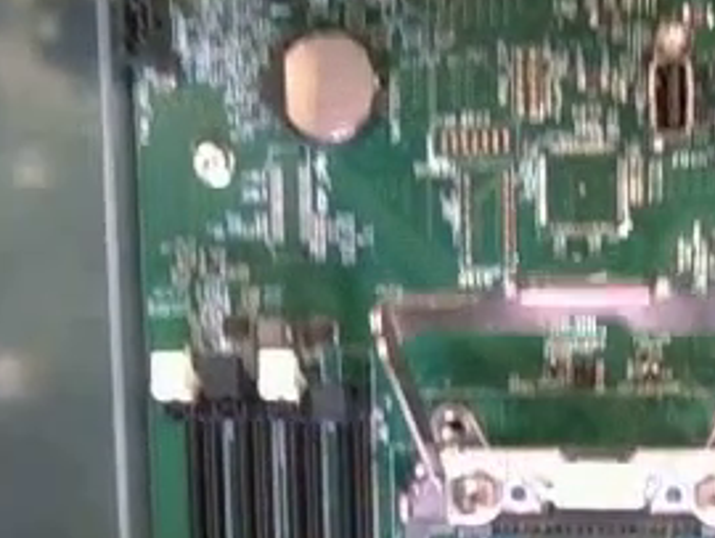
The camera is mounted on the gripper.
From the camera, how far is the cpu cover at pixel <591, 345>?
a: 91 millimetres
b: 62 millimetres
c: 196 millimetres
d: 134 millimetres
c
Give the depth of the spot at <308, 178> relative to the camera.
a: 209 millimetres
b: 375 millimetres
a
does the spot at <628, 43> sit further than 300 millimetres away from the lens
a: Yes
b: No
b
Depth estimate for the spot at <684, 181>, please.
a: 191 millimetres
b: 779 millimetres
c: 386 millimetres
a
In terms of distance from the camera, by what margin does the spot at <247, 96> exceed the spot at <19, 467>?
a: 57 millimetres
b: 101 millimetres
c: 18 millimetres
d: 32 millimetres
d
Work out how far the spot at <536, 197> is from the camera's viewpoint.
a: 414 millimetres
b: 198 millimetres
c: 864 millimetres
b
